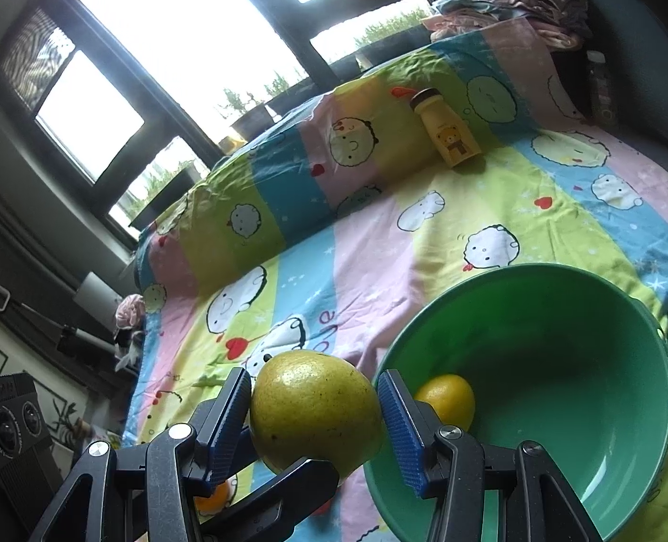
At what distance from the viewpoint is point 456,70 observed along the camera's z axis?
1.415 feet

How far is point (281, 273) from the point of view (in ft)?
1.692

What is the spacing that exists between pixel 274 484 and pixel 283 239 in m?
0.554

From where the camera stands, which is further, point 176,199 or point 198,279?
point 176,199

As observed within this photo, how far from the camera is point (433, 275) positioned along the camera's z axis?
12.64 inches

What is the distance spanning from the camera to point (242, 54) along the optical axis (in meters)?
0.972

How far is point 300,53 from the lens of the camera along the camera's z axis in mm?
919

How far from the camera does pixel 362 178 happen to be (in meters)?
0.526

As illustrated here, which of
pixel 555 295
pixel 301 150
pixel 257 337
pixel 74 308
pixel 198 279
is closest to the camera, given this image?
pixel 555 295

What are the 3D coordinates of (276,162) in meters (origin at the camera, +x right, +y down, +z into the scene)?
(-0.113, -0.222, 0.558)

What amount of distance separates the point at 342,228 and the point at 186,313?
0.408 m

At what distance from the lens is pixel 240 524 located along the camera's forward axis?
0.059 meters

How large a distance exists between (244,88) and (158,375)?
3.894ft

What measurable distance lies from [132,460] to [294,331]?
1.051 ft

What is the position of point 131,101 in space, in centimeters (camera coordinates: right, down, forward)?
(-81.3, -74.3, 85.5)

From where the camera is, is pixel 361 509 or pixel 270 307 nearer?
pixel 361 509

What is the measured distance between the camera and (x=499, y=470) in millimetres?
59
